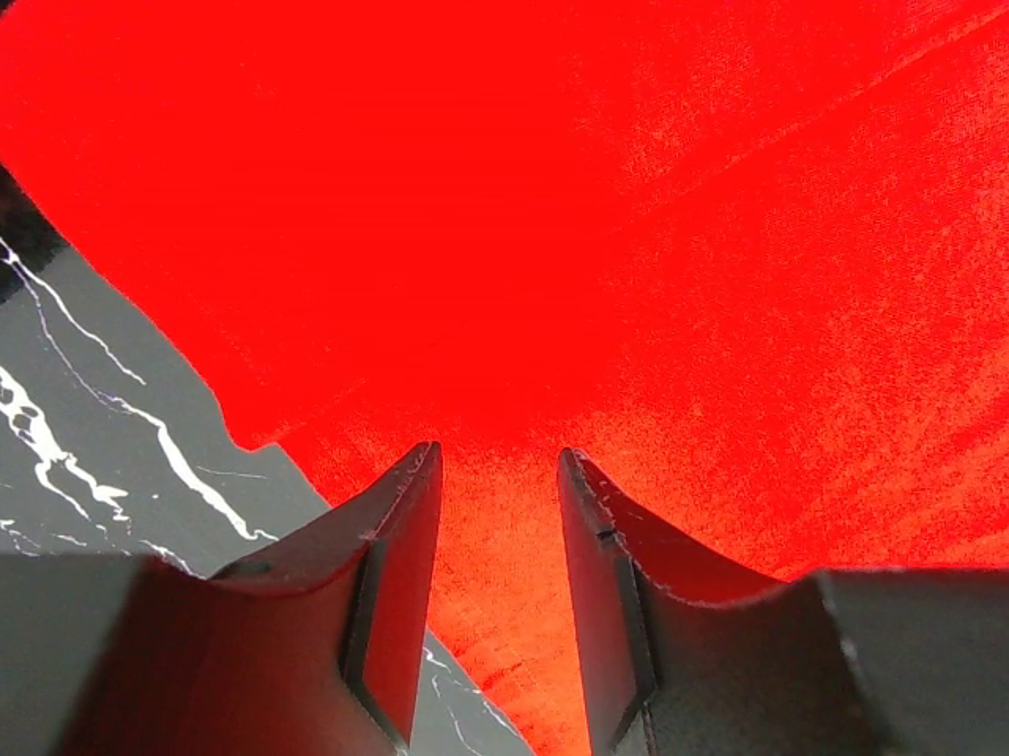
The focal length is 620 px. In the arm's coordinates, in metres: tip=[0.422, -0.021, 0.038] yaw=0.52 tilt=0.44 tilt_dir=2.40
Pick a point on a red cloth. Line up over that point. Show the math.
Red cloth: pixel (681, 240)
Where the gripper would land: (512, 415)
Offset right in the picture: about 0.040 m
Offset up in the picture: about 0.051 m
Picture right, in the arm's axes = (cos(yaw), sin(yaw)) = (cos(0.52), sin(0.52)) = (0.868, 0.497)
Picture up, in the arm's axes = (-sin(yaw), cos(yaw)) = (-0.497, 0.868)
Move = offset right * picture right + offset up * picture up = 0.040 * (0.868, 0.497) + 0.051 * (-0.497, 0.868) = (0.009, 0.064) m
Target = tip + move = (0.422, -0.021) + (0.009, 0.064) = (0.431, 0.043) m
Length of the move = sqrt(0.009^2 + 0.064^2) = 0.065 m
Already lined up (within 0.02 m)? 0.065 >= 0.02, so no
